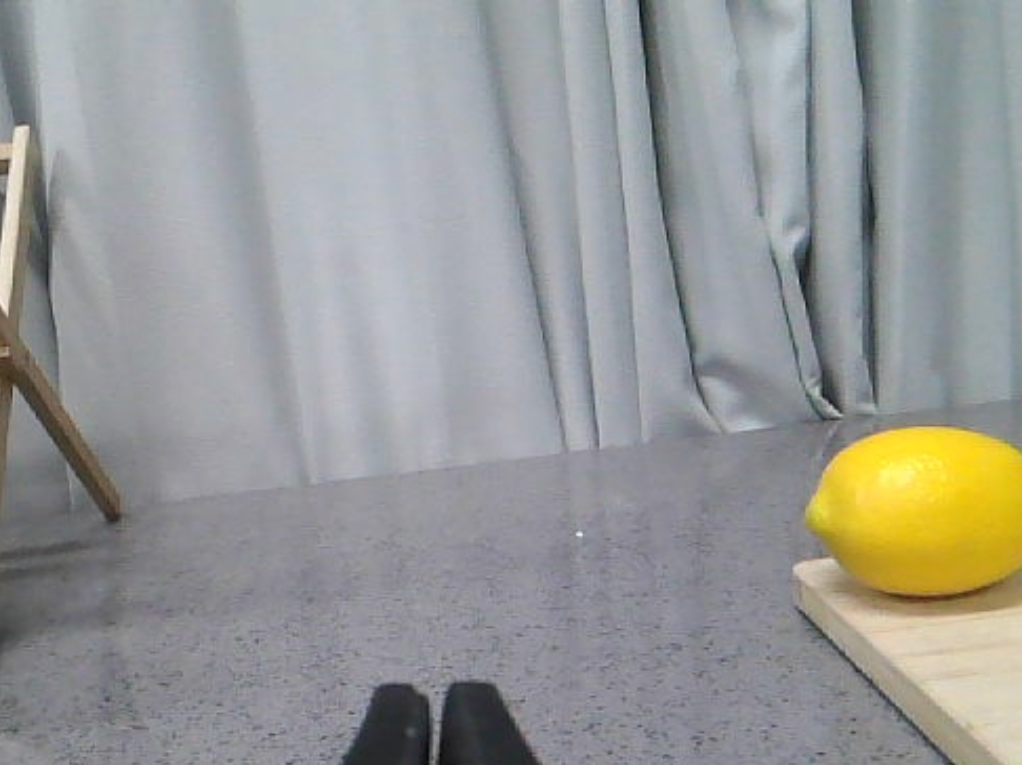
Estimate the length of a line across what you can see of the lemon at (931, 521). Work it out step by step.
Real size ≈ 6.4 cm
Edge pixels: (931, 427), (931, 597)
Apparent size = 597 - 427 = 170 px
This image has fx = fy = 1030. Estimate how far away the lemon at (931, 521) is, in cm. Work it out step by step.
Depth = focal length * real size / apparent size = 1030 * 6.4 / 170 = 38.8 cm
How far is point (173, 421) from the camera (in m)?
0.774
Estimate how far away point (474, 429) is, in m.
0.786
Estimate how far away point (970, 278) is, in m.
0.785
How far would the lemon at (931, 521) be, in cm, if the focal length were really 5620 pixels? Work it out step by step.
Depth = focal length * real size / apparent size = 5620 * 6.4 / 170 = 211.6 cm
